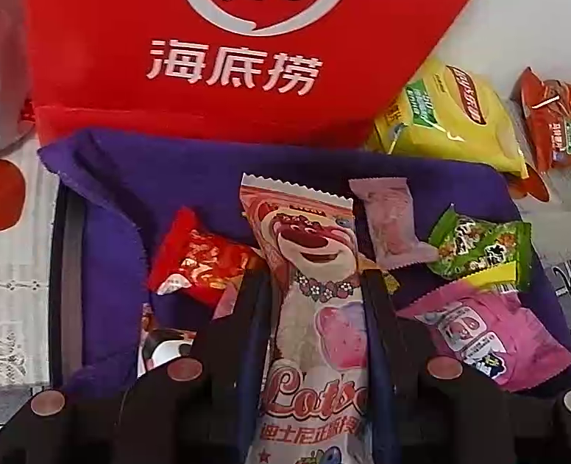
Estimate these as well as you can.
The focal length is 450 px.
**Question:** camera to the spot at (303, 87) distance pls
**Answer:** ~252 mm

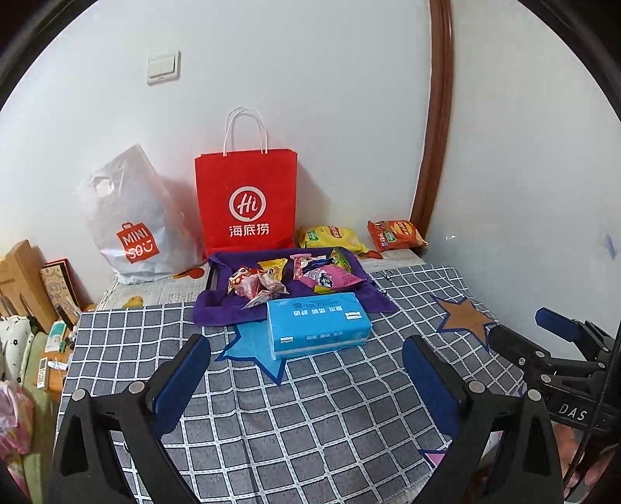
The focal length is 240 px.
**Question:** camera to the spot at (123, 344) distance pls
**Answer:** ~328 mm

